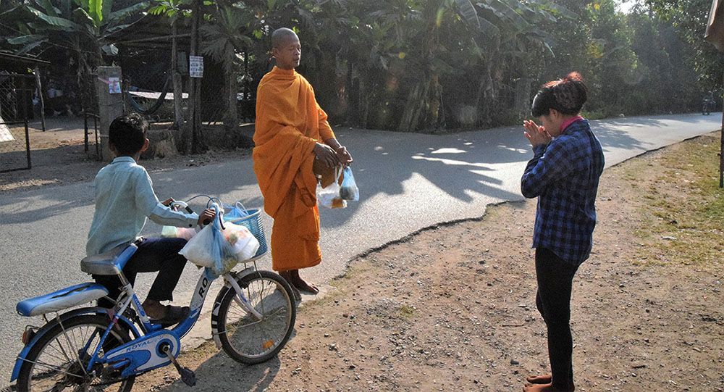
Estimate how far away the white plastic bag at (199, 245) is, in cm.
296.9
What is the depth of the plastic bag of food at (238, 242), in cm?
310.5
